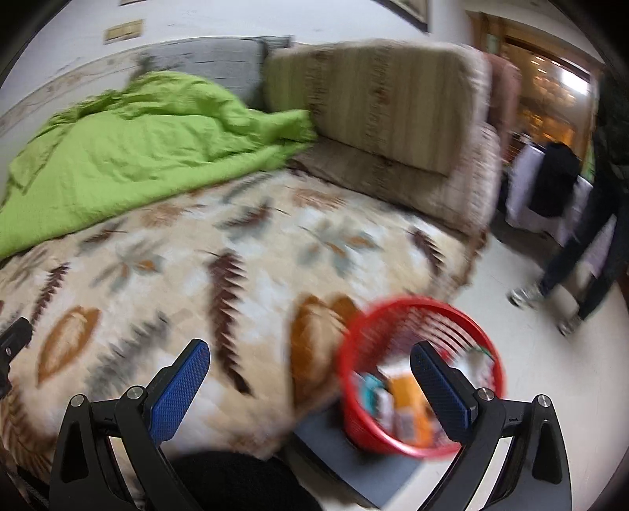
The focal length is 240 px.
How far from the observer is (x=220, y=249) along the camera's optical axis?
377mm

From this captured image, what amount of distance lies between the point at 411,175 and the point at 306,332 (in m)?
0.450

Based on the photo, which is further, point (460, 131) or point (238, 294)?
point (460, 131)

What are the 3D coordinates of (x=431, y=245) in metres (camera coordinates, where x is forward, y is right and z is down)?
(0.425, 0.234, -0.050)

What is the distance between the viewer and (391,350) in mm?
351

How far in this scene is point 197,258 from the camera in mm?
355

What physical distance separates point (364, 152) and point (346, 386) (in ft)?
2.003

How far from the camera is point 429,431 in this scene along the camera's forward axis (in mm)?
224

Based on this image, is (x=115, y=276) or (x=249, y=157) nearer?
(x=115, y=276)

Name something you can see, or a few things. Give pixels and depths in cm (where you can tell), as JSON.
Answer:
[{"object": "crumpled green blanket", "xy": [129, 157], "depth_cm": 49.5}, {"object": "orange packet", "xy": [409, 409], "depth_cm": 23.4}, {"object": "grey mat", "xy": [354, 452], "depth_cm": 28.7}, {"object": "red mesh basket", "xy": [375, 328]}]

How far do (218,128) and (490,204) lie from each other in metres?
0.817

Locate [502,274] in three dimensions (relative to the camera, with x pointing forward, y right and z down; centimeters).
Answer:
(109.7, 114.0, 1.6)

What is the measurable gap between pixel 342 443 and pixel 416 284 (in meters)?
0.276

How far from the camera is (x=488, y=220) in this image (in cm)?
45.6

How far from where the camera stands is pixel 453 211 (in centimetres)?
44.1

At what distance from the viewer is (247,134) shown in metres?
0.640

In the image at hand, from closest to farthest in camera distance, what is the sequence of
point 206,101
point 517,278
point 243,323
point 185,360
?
point 185,360
point 243,323
point 206,101
point 517,278

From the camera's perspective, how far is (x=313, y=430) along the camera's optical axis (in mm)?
314
